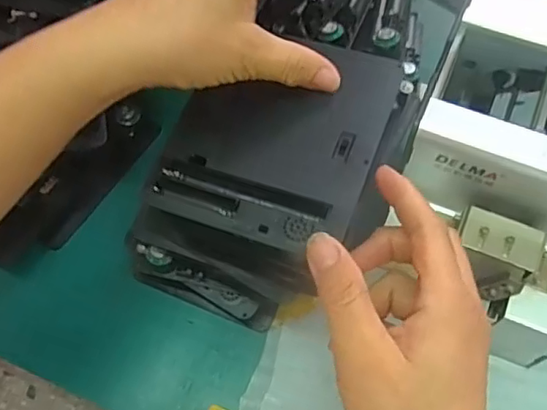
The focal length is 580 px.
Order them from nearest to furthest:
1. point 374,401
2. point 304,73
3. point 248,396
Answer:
point 374,401
point 304,73
point 248,396

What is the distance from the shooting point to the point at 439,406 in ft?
0.775

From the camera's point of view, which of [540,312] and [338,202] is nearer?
[338,202]

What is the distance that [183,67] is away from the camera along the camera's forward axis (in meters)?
0.281

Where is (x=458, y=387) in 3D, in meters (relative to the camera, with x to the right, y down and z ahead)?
(0.078, 0.077, 0.243)

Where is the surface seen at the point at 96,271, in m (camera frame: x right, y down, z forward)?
(-0.134, 0.051, 0.439)

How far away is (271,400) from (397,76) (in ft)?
0.738

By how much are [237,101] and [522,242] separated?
181 mm

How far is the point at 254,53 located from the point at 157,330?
0.223m

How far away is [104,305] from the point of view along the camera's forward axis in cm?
42.9

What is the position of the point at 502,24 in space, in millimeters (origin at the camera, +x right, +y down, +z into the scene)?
(135, -107, 341)

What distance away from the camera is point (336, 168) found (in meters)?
0.306

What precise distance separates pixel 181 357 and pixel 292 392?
8.2cm

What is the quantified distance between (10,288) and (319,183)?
10.12 inches

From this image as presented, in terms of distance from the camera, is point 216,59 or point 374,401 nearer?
point 374,401

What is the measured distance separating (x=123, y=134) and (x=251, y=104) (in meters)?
0.166

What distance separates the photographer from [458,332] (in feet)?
0.813

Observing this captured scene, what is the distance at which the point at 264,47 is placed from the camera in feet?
0.972

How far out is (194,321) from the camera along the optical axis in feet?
1.373

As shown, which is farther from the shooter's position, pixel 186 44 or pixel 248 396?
pixel 248 396

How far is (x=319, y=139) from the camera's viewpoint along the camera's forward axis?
0.319 meters

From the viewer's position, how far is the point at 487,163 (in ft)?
1.013

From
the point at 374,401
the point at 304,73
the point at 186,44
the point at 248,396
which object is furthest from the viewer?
the point at 248,396
